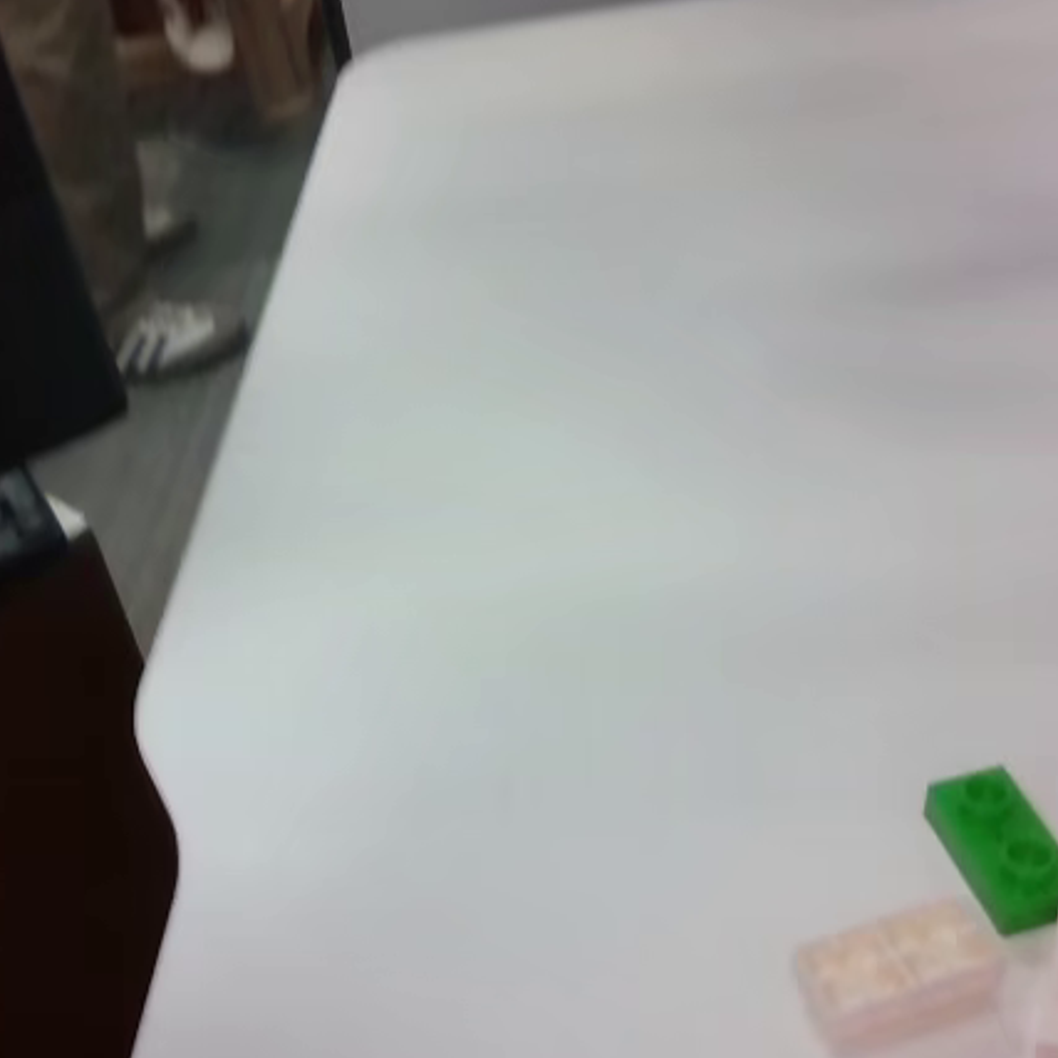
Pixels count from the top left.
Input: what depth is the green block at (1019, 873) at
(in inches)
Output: approx. 11.0 inches
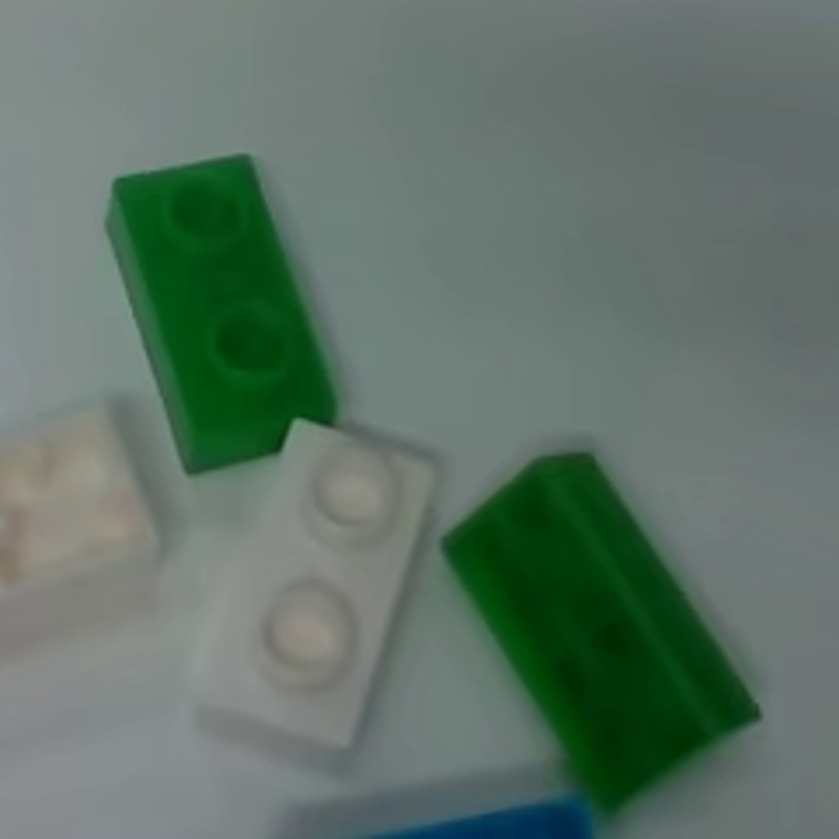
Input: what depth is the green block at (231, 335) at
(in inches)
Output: approx. 8.6 inches
